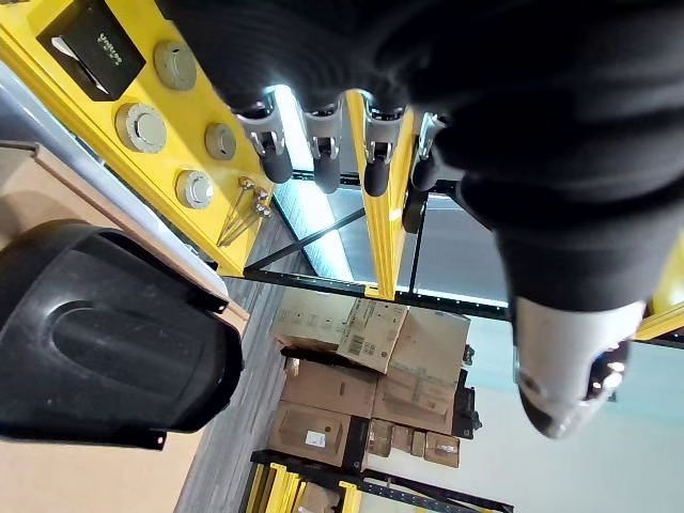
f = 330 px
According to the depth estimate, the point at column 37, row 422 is 23.1 cm from the camera.
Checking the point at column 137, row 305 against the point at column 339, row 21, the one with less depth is the point at column 339, row 21.
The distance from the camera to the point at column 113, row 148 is 60.1 cm.
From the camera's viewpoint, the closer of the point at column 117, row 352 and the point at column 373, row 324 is the point at column 117, row 352.
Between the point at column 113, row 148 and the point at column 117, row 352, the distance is 49.7 cm.
